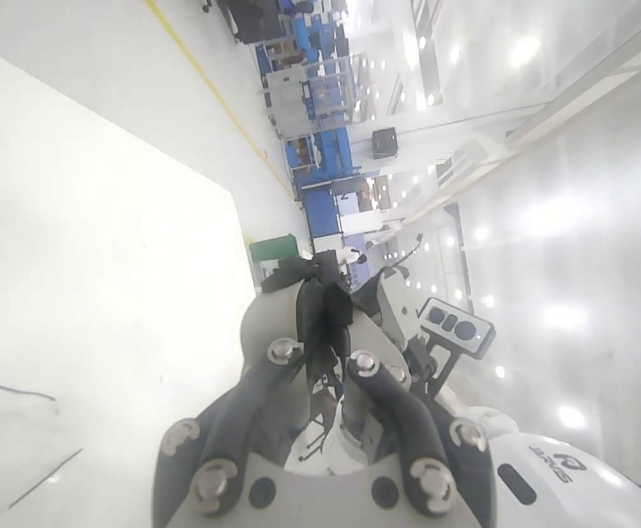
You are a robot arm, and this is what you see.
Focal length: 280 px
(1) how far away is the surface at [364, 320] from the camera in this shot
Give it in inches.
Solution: It's 4.5 inches away.
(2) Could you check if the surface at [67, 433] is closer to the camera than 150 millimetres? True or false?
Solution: False
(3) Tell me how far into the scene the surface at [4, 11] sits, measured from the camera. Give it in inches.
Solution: Somewhere near 42.1 inches.
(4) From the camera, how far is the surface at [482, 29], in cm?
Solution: Roughly 484.8 centimetres from the viewpoint.
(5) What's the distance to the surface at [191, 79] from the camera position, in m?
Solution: Depth: 2.477 metres.
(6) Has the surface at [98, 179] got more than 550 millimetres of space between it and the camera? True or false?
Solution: False
